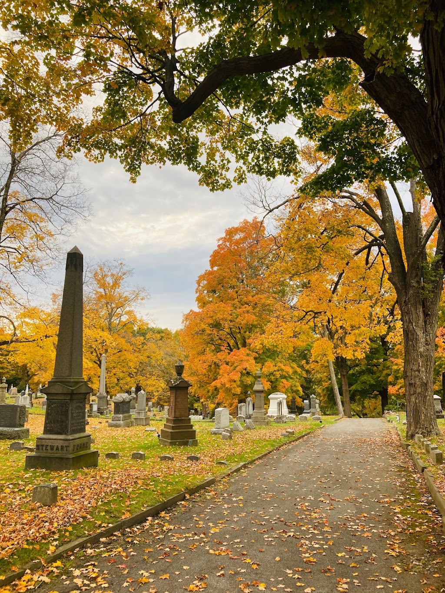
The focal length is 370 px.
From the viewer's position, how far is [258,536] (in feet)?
16.3

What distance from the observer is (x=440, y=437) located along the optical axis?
1084 cm

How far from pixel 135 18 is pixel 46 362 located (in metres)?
24.9

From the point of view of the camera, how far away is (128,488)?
6.39 metres

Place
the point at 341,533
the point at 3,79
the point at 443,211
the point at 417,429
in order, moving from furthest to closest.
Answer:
the point at 417,429, the point at 3,79, the point at 341,533, the point at 443,211

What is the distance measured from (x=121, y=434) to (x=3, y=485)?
8512mm

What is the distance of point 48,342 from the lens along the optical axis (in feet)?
54.1

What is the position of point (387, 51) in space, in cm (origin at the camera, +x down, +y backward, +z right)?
(-274, -417, 185)

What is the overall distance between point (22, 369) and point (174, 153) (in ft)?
128

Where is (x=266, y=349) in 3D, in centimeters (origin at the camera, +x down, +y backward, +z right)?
(315, -2233, 265)

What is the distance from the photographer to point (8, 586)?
3.49 metres

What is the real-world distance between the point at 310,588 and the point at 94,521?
9.51 feet

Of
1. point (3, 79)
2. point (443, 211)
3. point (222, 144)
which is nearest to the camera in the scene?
point (443, 211)

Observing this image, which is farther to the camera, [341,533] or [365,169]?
[365,169]

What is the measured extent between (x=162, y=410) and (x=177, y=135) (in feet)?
95.9

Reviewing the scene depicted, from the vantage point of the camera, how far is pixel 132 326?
30375mm

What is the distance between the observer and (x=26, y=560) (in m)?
3.87

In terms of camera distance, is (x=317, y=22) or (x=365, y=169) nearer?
(x=317, y=22)

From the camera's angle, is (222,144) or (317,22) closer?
(317,22)

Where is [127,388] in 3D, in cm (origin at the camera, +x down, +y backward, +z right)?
(743, -3016, -766)

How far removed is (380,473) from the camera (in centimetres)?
873

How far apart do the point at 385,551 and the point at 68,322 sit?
7313 millimetres

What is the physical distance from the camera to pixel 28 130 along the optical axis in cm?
761
